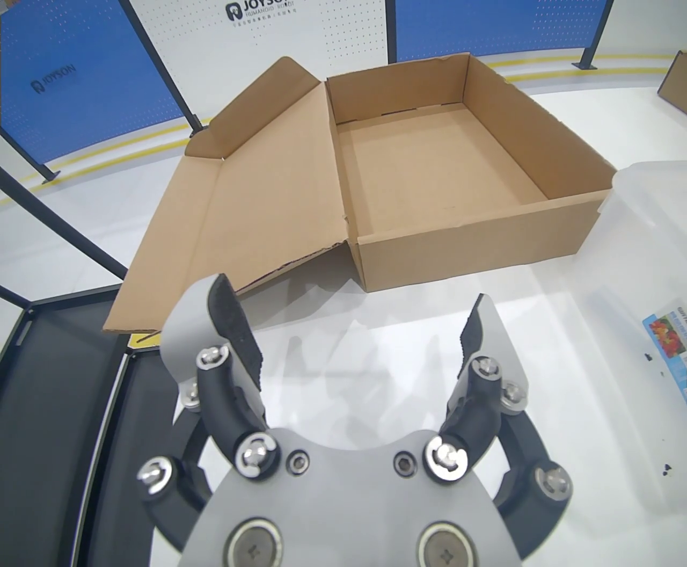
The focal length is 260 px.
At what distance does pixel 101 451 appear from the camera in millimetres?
353

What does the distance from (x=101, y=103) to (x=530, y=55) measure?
96.30 inches

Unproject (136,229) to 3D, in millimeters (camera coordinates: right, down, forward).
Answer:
(-795, -232, 1029)

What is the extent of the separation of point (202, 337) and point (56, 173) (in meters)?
2.123

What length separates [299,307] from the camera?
0.241 m

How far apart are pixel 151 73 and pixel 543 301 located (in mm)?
1817

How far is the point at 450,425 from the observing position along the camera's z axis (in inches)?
2.66

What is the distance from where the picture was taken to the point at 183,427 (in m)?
0.082

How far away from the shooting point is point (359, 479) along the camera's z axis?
5.9 cm

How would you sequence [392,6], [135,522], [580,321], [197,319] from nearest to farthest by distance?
[197,319]
[580,321]
[135,522]
[392,6]

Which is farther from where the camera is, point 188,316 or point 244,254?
point 244,254

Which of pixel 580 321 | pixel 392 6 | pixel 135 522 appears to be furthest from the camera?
pixel 392 6

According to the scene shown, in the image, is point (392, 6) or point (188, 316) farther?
point (392, 6)

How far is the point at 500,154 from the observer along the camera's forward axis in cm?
30.0

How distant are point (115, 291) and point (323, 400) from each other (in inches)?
20.63

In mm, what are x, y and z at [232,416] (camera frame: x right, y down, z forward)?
(-27, 37, 72)

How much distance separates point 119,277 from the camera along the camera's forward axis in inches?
18.81

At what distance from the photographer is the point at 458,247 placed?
0.193 m

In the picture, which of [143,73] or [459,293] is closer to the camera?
[459,293]

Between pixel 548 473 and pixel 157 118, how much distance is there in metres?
1.897

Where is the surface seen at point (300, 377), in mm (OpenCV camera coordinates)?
(-23, 74, 206)

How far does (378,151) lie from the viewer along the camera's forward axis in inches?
13.41

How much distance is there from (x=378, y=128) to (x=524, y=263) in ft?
0.903
